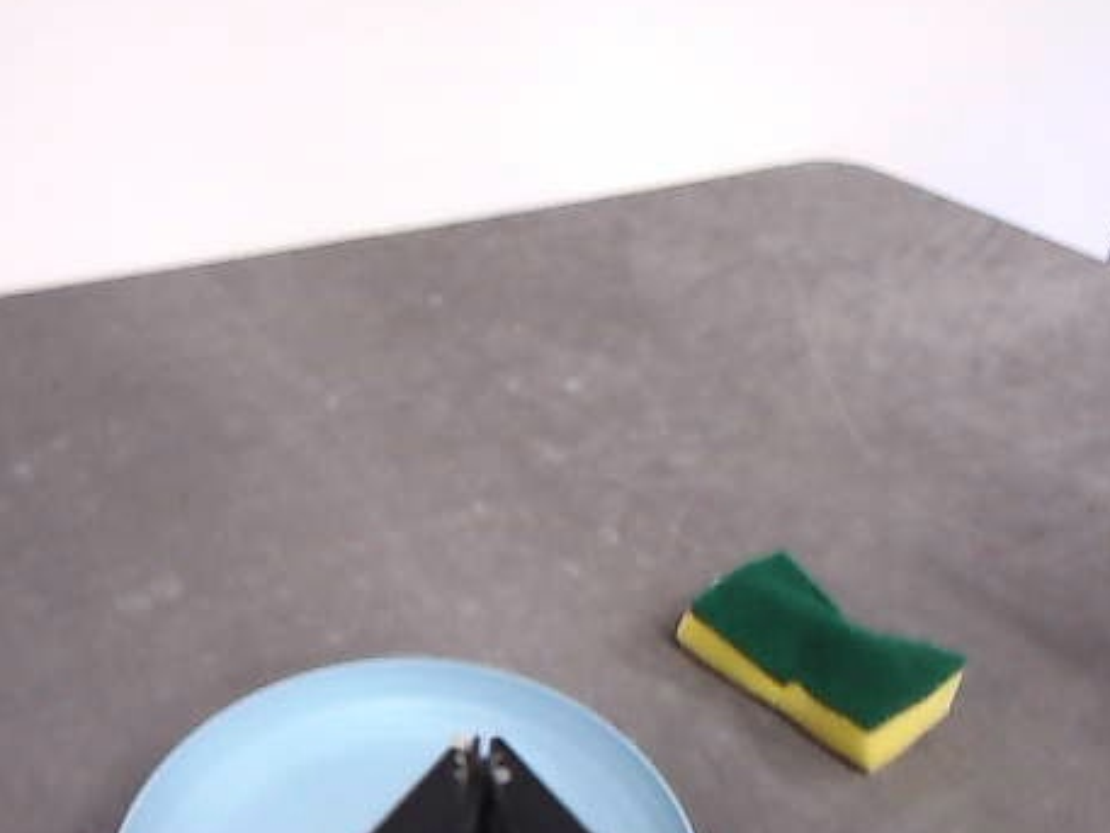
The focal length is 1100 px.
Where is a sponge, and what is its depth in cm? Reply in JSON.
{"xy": [863, 690], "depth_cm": 45.0}
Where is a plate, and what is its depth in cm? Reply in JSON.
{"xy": [275, 788], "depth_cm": 42.4}
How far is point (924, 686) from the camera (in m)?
0.449
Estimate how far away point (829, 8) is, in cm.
102.4
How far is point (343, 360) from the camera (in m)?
0.718
